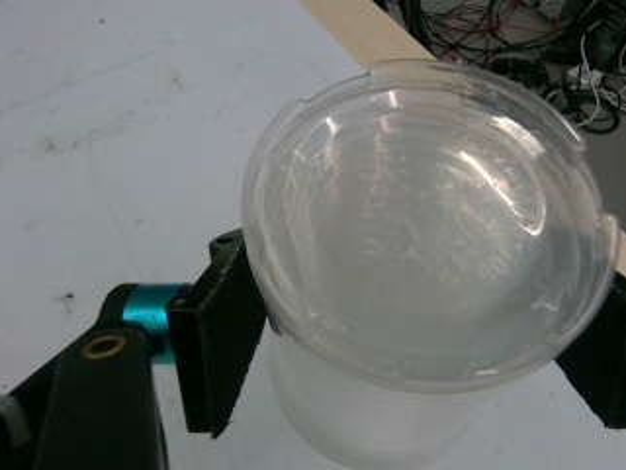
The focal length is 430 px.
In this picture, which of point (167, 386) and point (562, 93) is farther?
point (562, 93)

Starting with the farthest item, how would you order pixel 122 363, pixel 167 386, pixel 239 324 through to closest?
pixel 167 386, pixel 239 324, pixel 122 363

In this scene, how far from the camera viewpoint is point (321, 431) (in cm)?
20.2

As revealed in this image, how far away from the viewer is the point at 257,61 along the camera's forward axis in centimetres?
33.8

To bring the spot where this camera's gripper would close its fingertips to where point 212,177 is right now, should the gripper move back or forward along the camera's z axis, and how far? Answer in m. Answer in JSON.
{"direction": "forward", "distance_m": 0.176}

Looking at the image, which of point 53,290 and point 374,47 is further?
point 374,47

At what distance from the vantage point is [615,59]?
1142 mm

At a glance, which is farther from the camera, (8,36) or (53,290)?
(8,36)

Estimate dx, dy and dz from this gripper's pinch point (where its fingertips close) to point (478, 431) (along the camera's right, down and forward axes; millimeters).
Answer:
(63, 91, 92)

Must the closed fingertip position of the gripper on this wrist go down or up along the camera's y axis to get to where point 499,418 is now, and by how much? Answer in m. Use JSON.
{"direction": "down", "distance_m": 0.086}

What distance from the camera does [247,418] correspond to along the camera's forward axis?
21.5 centimetres

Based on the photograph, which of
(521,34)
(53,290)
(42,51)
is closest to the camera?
(53,290)

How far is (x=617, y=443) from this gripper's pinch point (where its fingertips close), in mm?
183

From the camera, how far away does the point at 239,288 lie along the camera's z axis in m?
0.093

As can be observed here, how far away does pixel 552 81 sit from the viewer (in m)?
1.184

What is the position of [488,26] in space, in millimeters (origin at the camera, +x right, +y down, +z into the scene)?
(569, -678, 1330)

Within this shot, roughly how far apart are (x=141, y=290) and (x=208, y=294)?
0.015 meters

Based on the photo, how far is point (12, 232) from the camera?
0.276 m

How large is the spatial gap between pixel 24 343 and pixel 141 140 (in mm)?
145

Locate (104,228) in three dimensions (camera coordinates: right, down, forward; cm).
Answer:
(-12.8, -0.4, 27.3)

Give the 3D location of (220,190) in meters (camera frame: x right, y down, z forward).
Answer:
(-0.059, -0.029, 0.281)

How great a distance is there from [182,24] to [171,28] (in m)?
0.010

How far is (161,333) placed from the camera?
80 mm

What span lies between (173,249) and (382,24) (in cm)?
27.7

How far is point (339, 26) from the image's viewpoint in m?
0.382

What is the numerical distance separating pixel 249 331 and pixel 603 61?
1472mm
